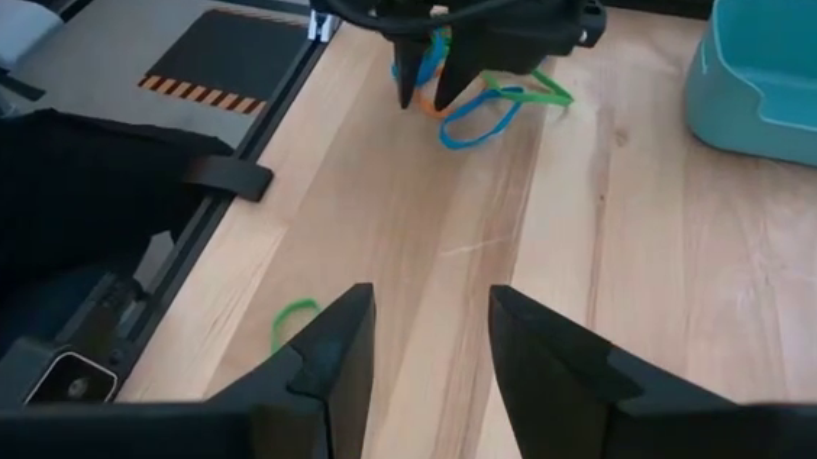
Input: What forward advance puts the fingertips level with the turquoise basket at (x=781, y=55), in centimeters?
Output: 26.3 centimeters
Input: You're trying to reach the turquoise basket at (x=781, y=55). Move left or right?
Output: Right
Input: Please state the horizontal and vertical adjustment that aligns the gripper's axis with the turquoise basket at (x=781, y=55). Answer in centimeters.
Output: Right by 27.2 centimeters; up by 5.3 centimeters
